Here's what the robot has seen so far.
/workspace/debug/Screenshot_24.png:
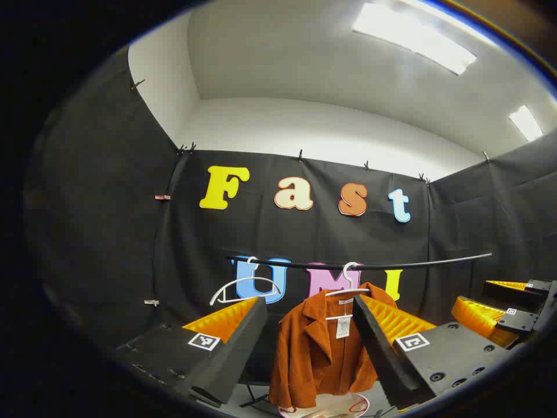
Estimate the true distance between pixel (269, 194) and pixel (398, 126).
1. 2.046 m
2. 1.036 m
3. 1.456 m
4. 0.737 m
1

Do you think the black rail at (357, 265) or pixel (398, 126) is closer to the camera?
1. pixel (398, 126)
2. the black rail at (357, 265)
2

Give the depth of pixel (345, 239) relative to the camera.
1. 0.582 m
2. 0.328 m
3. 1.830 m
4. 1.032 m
4

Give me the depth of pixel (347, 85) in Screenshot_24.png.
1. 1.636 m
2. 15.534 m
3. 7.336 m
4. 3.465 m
1

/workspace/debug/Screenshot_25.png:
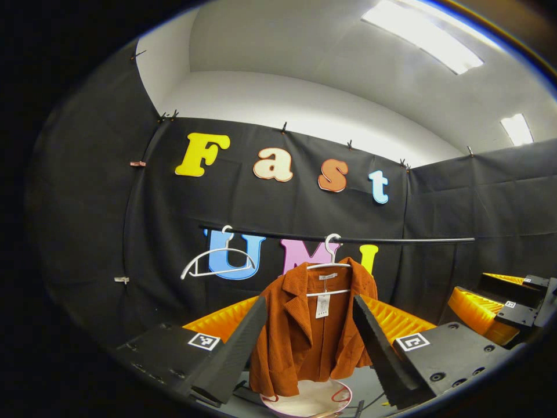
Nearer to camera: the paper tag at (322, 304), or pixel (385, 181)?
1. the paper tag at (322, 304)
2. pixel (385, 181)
1

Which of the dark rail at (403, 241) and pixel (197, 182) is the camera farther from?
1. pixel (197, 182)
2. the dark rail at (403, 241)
1

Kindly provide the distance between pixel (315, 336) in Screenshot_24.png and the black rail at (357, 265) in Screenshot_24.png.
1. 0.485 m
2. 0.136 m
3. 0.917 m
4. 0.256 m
4

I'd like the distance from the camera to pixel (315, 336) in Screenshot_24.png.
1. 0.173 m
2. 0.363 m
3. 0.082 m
2

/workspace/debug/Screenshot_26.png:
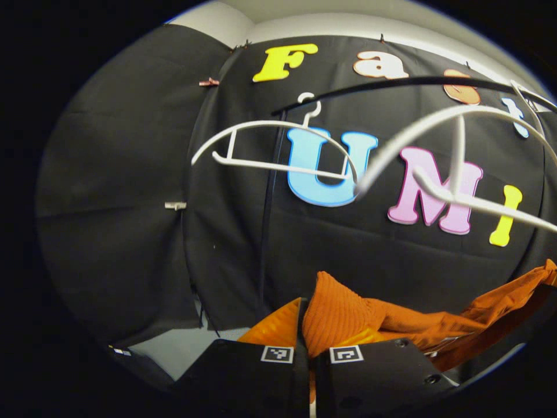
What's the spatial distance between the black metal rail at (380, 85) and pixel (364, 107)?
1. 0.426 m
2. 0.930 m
1

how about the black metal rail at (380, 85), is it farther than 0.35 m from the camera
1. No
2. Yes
1

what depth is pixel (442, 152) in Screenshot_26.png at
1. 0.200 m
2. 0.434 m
2

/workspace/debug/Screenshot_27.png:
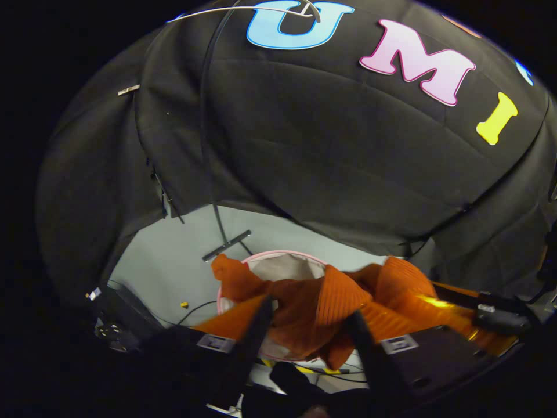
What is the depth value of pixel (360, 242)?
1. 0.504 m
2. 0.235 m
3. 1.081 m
3

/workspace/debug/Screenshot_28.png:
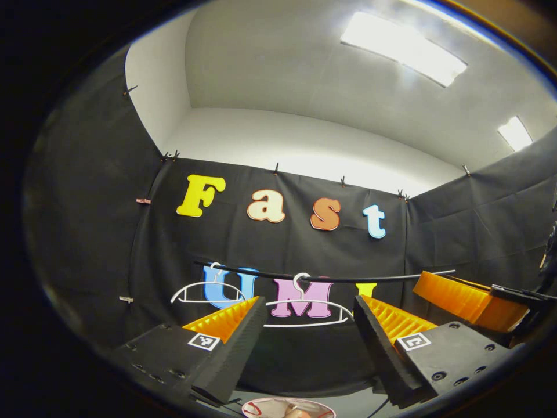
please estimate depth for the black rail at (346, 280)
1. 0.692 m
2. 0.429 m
2

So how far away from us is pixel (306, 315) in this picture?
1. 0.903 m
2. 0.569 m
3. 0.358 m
1

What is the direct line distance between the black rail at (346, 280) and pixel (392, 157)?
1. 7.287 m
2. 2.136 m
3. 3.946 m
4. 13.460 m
2

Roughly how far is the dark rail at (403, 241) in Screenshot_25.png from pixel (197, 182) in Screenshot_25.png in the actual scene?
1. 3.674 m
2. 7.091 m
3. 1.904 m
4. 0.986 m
4

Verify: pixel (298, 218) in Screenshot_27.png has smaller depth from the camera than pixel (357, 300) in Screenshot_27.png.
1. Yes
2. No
2

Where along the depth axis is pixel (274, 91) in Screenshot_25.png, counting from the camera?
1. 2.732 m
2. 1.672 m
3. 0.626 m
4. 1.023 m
2

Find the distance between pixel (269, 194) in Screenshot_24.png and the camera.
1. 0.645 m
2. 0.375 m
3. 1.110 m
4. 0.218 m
3

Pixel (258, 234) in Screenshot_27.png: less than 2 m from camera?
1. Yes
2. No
1

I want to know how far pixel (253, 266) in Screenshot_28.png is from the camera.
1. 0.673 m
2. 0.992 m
2

